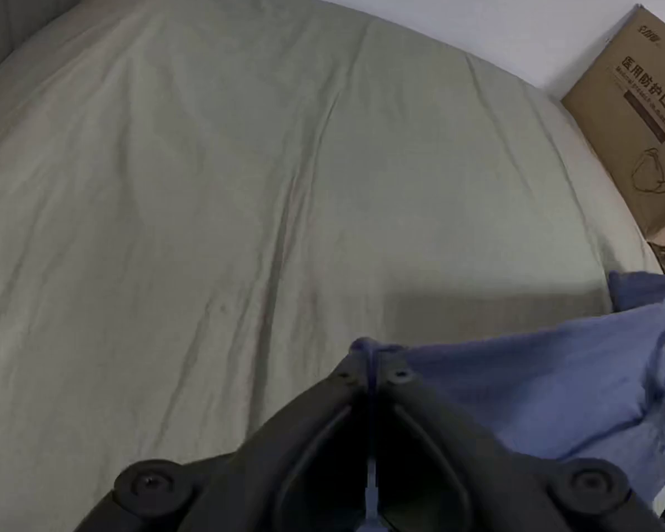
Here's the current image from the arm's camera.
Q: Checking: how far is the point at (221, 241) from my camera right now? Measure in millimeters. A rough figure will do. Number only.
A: 257
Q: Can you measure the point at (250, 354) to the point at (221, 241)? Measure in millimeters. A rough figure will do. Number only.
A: 96
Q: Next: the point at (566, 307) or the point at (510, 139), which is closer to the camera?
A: point at (566, 307)
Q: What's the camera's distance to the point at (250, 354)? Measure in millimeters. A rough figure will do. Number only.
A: 224
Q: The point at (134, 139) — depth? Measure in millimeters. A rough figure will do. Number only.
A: 273
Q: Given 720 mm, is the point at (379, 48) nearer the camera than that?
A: Yep
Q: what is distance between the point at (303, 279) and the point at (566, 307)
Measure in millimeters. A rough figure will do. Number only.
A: 340
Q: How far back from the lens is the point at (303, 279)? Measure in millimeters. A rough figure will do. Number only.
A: 263
